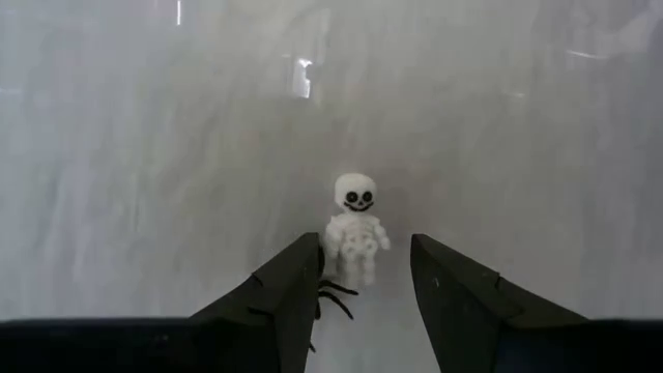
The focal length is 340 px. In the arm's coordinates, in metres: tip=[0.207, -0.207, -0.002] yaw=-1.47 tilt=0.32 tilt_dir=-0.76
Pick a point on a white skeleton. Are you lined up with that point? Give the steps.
White skeleton: at (353, 225)
Where the gripper would land: (365, 248)
Offset right in the picture ~ -0.004 m
Offset up in the picture ~ 0.008 m
Picture right, in the arm's axes = (cos(yaw), sin(yaw)) = (cos(-1.47), sin(-1.47)) = (0.101, -0.995)
Picture up, in the arm's axes = (-sin(yaw), cos(yaw)) = (0.995, 0.101)
Move = offset right * picture right + offset up * picture up = -0.004 * (0.101, -0.995) + 0.008 * (0.995, 0.101) = (0.008, 0.005) m
New position = tip + move = (0.207, -0.207) + (0.008, 0.005) = (0.215, -0.202) m
Length of the move = sqrt(0.008**2 + 0.005**2) = 0.009 m
Lined up (within 0.02 m)? 0.009 < 0.02, so yes
